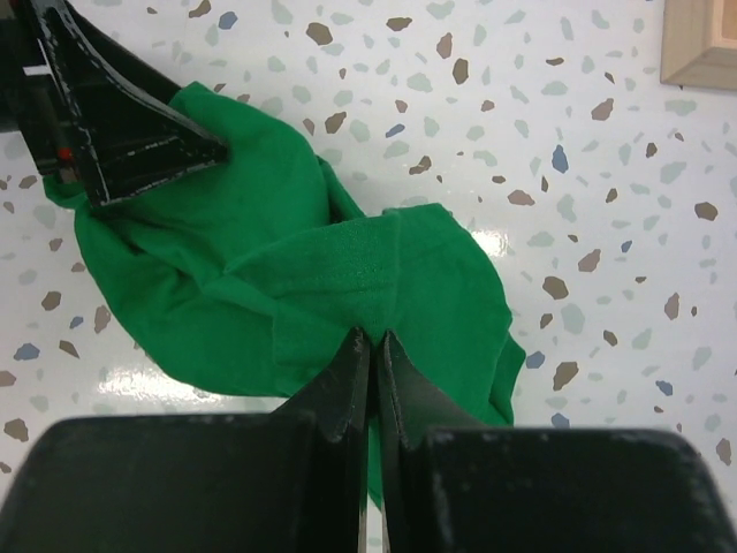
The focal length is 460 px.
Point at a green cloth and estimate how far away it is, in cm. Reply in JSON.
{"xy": [293, 270], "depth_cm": 14.8}
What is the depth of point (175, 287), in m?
0.310
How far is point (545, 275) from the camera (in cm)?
34.8
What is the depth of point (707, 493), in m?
0.031
